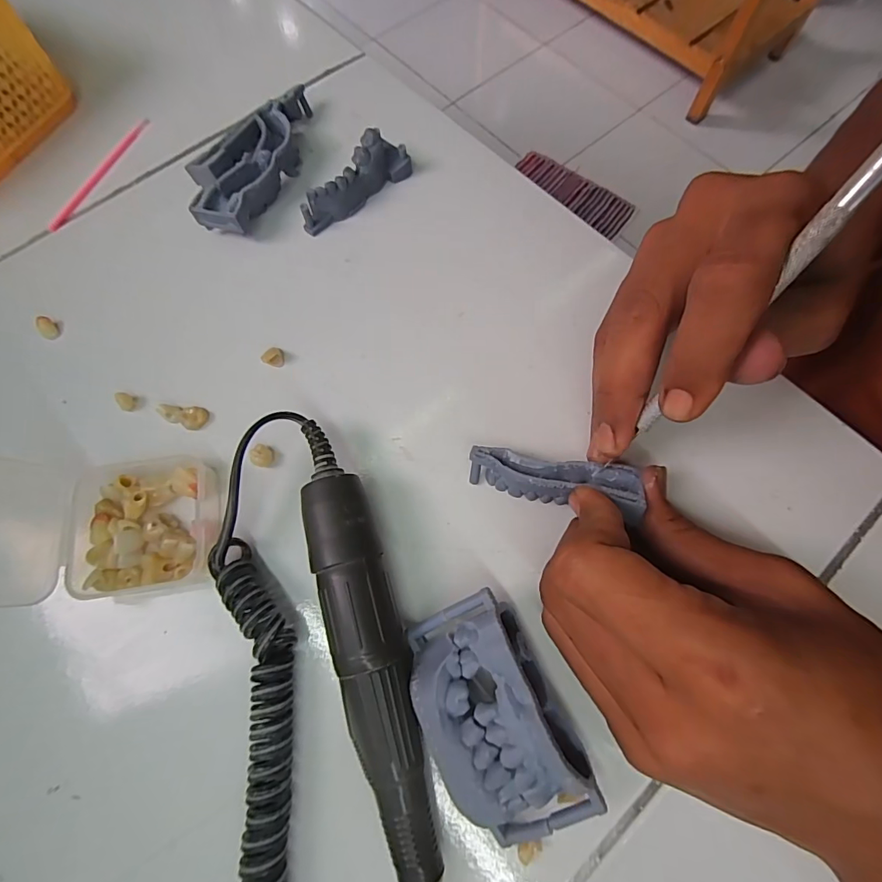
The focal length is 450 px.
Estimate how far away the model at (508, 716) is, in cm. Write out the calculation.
Edges: (438, 613), (550, 835)
Actual span ≈ 9.2 cm
Span in the image = √((550 − 438)² + (835 − 613)²) = 249 px
Depth = focal length × actual span ÷ span in the image = 450 × 9.2 ÷ 249 = 16.6 cm
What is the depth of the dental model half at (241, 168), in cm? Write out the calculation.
Edges: (188, 209), (312, 112)
Actual span ≈ 9.1 cm
Span in the image = √((312 − 188)² + (209 − 112)²) = 157 px
Depth = focal length × actual span ÷ span in the image = 450 × 9.1 ÷ 157 = 26.1 cm
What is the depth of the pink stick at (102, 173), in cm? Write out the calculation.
Edges: (143, 120), (50, 232)
Actual span ≈ 8.8 cm
Span in the image = √((143 − 50)² + (232 − 120)²) = 146 px
Depth = focal length × actual span ÷ span in the image = 450 × 8.8 ÷ 146 = 27.1 cm
